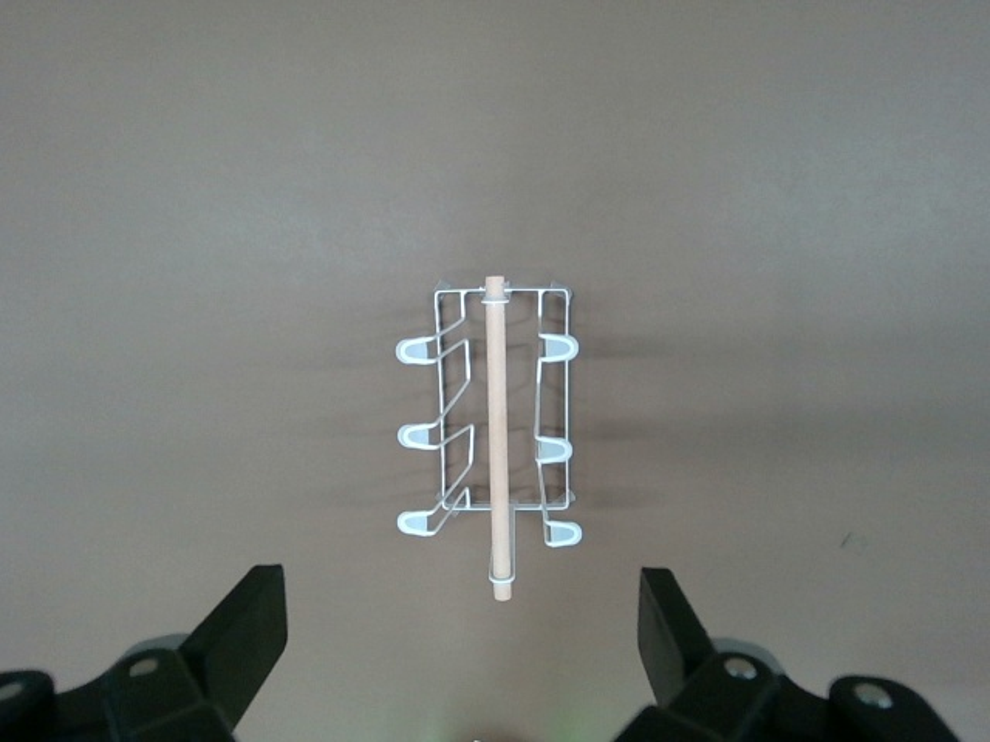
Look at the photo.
whats the distance to the wooden rod from the gripper fingers
about 29.1 centimetres
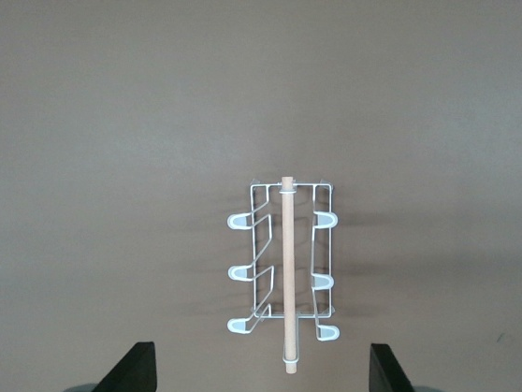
whats the distance to the wooden rod from the gripper fingers
about 28.8 centimetres
